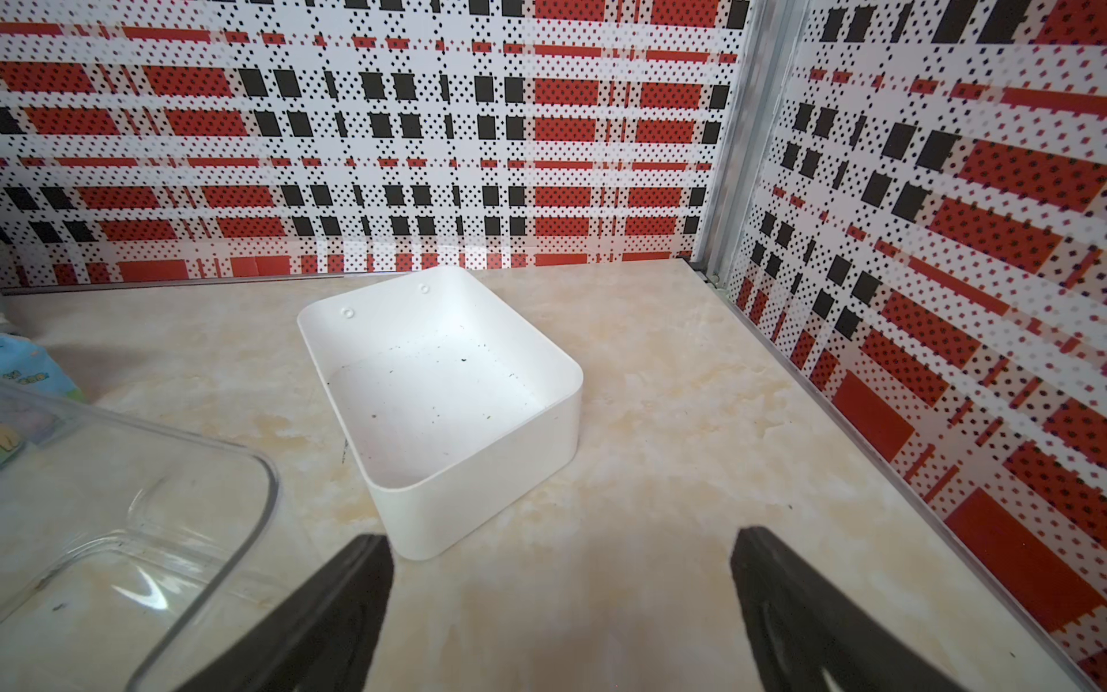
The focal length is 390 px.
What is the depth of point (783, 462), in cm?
25.9
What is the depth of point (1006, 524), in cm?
24.7
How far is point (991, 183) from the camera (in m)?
0.243
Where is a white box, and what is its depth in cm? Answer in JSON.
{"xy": [451, 387], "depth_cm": 30.2}
